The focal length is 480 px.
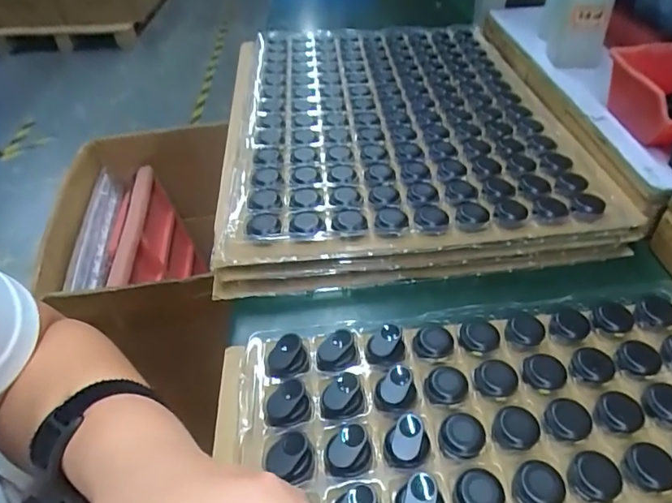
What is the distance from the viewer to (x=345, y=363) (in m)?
0.348

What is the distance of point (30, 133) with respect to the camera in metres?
2.187

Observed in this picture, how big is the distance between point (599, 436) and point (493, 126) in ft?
1.121

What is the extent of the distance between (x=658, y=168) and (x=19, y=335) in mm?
521

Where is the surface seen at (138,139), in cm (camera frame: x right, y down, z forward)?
(-40.6, -23.2, 103.0)

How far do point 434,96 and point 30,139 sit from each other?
2.130 metres

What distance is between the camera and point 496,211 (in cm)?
41.3

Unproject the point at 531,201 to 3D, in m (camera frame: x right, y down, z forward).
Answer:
(0.178, -0.045, 0.421)

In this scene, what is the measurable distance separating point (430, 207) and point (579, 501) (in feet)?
0.809

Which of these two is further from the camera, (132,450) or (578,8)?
(578,8)

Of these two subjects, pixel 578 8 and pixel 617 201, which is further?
pixel 578 8

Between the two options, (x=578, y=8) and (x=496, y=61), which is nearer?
(x=578, y=8)

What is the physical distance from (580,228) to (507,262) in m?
0.070

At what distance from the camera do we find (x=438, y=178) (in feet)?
1.505

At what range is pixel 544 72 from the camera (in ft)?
2.029

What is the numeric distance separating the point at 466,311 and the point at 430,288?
5.1 centimetres

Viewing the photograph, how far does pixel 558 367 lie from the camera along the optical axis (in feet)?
1.102

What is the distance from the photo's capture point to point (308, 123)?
1.799ft

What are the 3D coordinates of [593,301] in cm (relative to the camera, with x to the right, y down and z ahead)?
(20.9, 4.1, 37.2)

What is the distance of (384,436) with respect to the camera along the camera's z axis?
0.311m

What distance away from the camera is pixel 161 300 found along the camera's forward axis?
66.5cm

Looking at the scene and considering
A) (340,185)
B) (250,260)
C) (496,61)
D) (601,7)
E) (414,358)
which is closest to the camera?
(414,358)

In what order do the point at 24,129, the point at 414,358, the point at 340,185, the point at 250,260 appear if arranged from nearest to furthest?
the point at 414,358 → the point at 250,260 → the point at 340,185 → the point at 24,129
